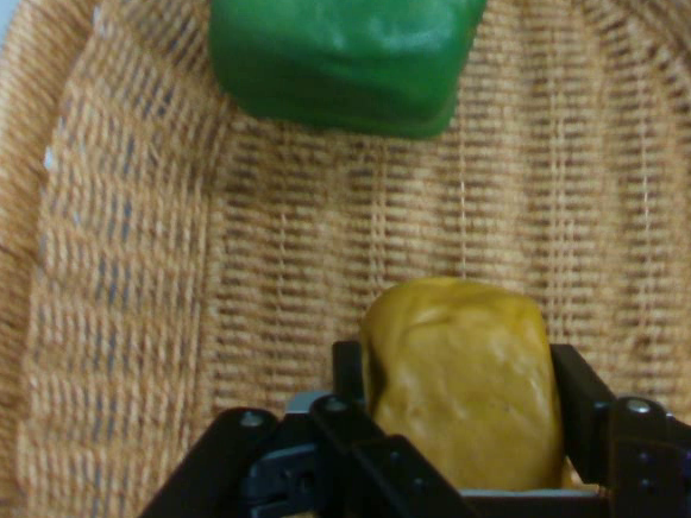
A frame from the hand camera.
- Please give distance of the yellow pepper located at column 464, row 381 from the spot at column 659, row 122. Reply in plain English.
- My estimate is 4.9 inches.
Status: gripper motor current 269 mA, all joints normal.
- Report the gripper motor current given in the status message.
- The gripper motor current is 269 mA.
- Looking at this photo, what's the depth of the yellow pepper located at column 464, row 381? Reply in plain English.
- It's 6.2 inches away.
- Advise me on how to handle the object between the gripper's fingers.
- Hold it gently but firmly by its sides, so that it isn't squashed or dropped.
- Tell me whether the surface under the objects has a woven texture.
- Yes, it looks woven.
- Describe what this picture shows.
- A black gripper has its fingers on either side of a lumpy yellow-brown object, with a glossy green blocky object further up on a tan woven surface.
